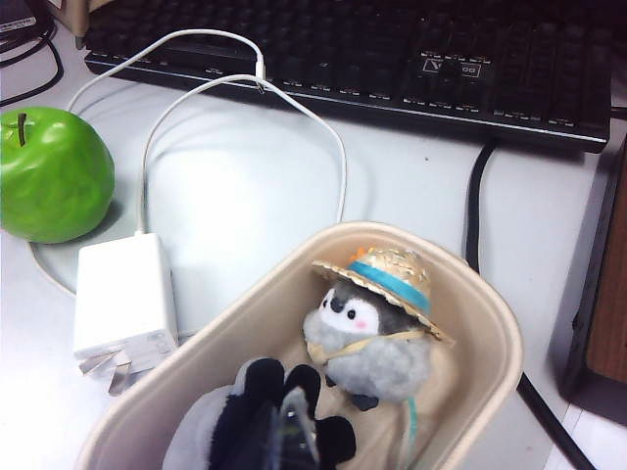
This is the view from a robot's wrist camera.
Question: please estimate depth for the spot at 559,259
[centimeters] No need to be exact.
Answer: 27

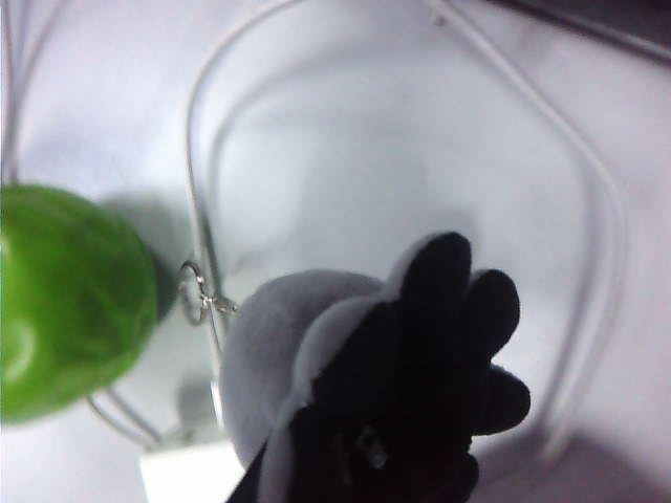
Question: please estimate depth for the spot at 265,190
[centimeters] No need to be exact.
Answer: 18

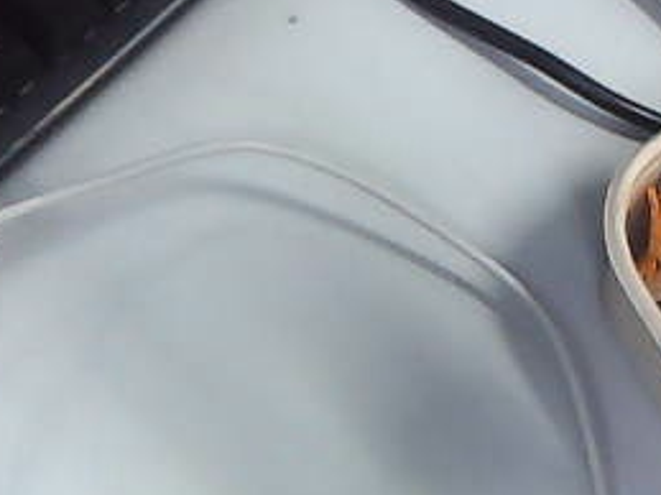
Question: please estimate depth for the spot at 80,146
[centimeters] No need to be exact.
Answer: 35

